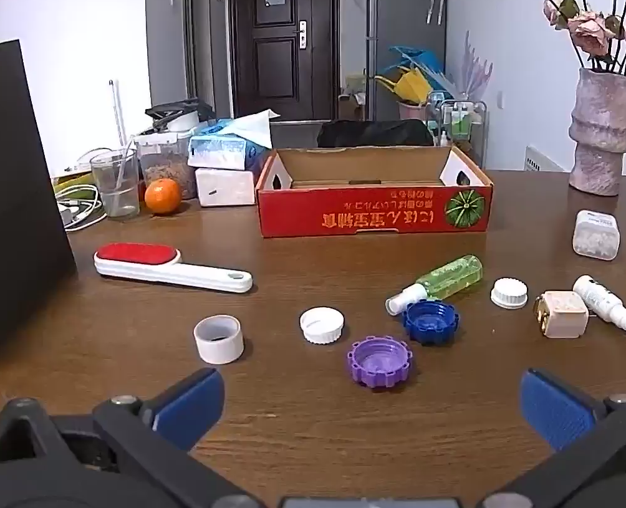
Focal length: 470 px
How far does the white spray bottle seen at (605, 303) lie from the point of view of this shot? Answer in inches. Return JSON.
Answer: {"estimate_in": 16.9}
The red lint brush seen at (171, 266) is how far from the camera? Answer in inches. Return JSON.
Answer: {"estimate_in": 22.0}
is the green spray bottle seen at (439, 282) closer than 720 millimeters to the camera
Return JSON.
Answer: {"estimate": true}
